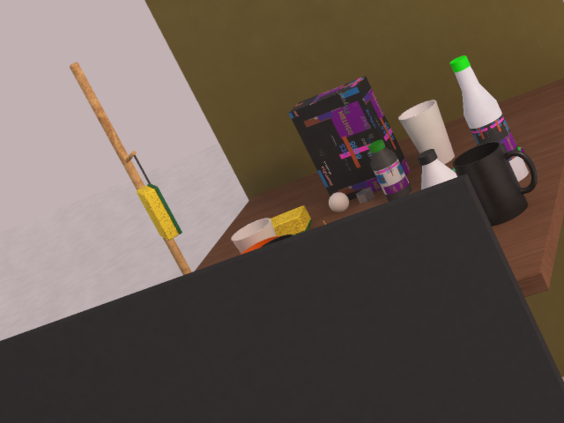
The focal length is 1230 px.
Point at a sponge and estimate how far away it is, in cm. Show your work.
Location: (159, 211)
Edge pixels: (145, 186), (173, 237)
Size in pixels = √((173 - 145)² + (237 - 186)²) = 58 px
Real size ≈ 9.1 cm
Distance from the camera = focal length × real size / size in pixels = 1230 × 9.1 / 58 = 193.0 cm
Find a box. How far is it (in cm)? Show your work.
Location: (345, 136)
Edge pixels: (326, 92), (373, 191)
Size in pixels = √((373 - 326)² + (191 - 92)²) = 110 px
Real size ≈ 21.8 cm
Distance from the camera = focal length × real size / size in pixels = 1230 × 21.8 / 110 = 243.8 cm
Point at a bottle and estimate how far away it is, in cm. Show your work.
Location: (389, 171)
Edge pixels: (375, 175), (399, 163)
Size in pixels = √((399 - 375)² + (175 - 163)²) = 27 px
Real size ≈ 5.0 cm
Distance from the camera = focal length × real size / size in pixels = 1230 × 5.0 / 27 = 227.8 cm
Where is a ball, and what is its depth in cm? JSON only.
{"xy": [338, 202], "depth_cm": 238.9}
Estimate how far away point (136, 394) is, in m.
1.774
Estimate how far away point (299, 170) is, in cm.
280.0
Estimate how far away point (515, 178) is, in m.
1.949
